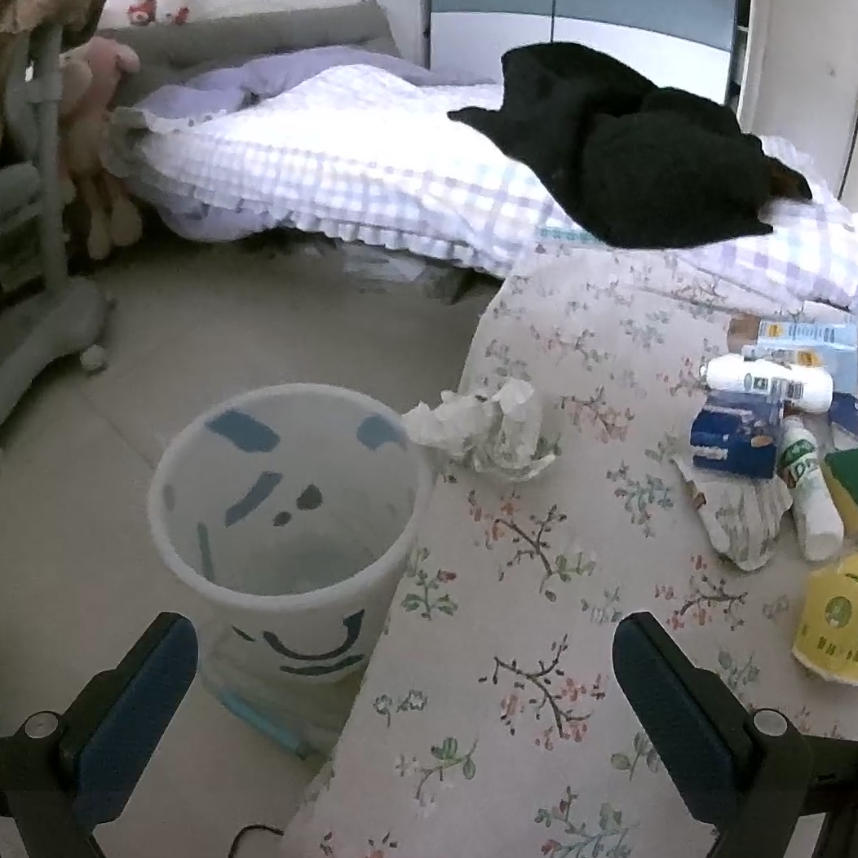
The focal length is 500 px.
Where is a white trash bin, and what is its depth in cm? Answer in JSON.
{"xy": [285, 502], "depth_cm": 43.2}
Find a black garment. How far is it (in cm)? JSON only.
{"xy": [643, 164], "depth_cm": 42.3}
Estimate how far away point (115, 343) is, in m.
0.94
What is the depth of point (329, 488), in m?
0.42
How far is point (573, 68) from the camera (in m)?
0.63
